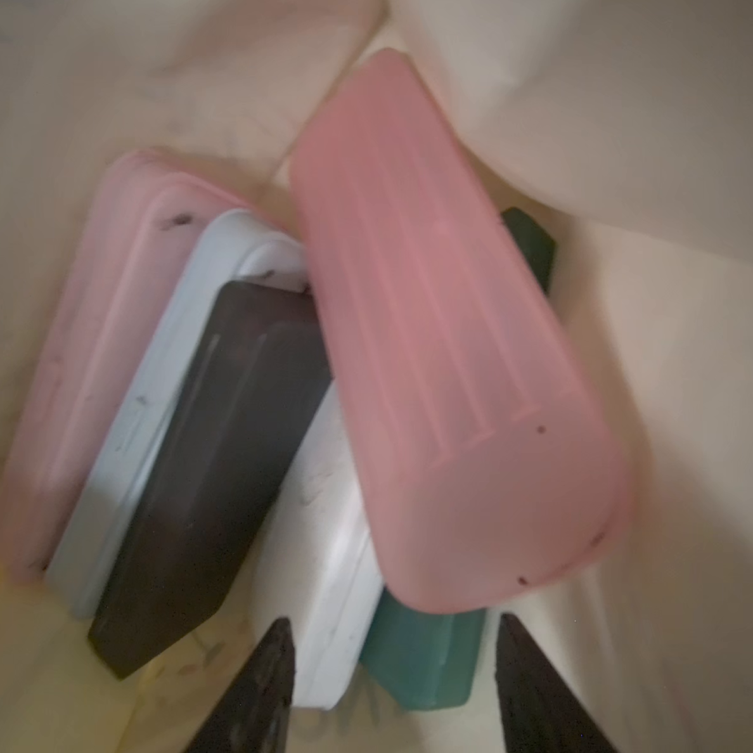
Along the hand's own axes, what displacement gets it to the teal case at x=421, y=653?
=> For the tool tip to get to the teal case at x=421, y=653, move it 0.014 m to the right, 0.075 m down and 0.045 m forward.
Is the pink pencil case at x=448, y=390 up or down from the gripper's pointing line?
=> For pointing at the pink pencil case at x=448, y=390, the required vertical shift in the gripper's frame is up.
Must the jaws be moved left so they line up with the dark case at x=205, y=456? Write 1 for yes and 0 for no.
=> 1
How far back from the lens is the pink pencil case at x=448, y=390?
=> The pink pencil case at x=448, y=390 appears at a camera distance of 0.128 m.
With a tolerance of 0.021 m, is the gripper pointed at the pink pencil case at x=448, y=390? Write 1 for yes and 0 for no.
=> 0
